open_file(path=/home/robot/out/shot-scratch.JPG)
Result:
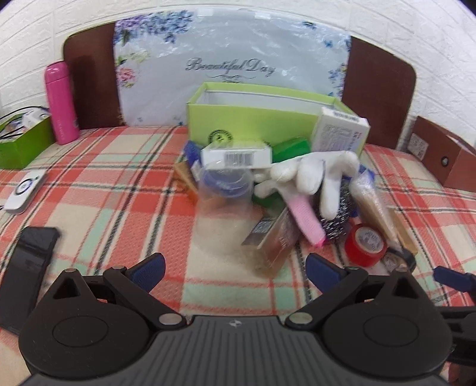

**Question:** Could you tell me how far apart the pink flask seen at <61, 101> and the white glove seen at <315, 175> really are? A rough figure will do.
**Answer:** 51 cm.

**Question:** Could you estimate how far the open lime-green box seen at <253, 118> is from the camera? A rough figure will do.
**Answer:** 29 cm.

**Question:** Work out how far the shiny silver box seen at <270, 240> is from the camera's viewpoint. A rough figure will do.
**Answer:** 18 cm.

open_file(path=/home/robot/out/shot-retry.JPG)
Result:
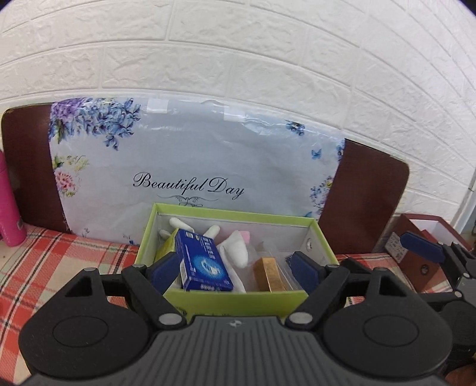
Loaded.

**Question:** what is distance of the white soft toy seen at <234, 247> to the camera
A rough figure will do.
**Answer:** 29 cm.

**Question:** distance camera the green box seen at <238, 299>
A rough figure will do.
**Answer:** 23 cm.

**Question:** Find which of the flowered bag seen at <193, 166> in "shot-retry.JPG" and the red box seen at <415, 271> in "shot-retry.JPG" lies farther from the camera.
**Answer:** The red box.

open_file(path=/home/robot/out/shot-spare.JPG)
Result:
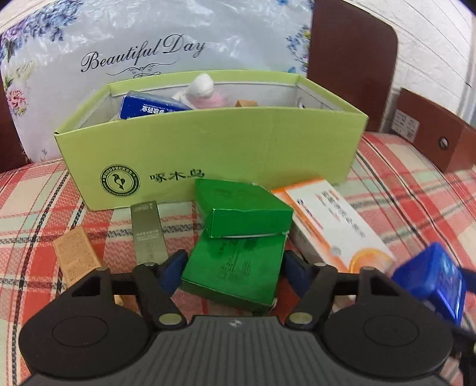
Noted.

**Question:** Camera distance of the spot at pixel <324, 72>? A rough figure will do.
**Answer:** 29 cm.

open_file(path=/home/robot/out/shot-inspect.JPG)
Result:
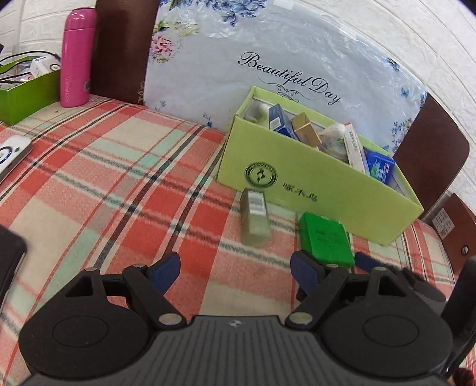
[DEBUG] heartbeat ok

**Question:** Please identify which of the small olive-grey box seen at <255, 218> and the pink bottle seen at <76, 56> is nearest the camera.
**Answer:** The small olive-grey box.

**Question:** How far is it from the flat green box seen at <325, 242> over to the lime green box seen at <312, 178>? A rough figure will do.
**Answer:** 7 cm.

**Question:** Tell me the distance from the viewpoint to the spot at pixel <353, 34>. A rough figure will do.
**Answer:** 23 cm.

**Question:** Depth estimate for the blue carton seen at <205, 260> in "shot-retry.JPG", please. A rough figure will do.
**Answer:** 26 cm.

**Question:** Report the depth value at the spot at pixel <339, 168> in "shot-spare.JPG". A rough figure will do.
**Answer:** 21 cm.

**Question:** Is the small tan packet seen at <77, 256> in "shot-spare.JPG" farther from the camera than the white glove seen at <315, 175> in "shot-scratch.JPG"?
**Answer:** No.

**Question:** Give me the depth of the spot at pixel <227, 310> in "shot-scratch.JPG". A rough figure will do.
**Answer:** 17 cm.

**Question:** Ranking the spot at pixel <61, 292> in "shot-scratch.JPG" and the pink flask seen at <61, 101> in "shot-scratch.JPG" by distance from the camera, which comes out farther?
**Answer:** The pink flask seen at <61, 101> in "shot-scratch.JPG".

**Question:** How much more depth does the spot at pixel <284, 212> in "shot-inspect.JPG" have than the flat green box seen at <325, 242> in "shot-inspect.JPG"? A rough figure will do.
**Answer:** 4 cm.

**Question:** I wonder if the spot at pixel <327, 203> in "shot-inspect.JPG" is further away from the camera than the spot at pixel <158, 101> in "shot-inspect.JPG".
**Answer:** No.

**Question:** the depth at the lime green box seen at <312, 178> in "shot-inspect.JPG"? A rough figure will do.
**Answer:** 23 cm.

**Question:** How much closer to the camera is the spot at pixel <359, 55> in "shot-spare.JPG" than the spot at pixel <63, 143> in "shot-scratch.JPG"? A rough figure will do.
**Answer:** 11 cm.

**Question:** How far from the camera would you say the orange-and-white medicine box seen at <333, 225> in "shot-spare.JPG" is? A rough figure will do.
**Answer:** 17 cm.

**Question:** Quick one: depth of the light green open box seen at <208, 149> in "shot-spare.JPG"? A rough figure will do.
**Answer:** 17 cm.

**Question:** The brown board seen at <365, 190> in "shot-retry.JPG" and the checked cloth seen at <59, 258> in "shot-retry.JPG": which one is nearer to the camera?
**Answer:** The checked cloth.

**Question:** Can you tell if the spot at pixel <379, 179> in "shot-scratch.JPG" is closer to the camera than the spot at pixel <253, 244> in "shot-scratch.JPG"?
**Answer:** No.

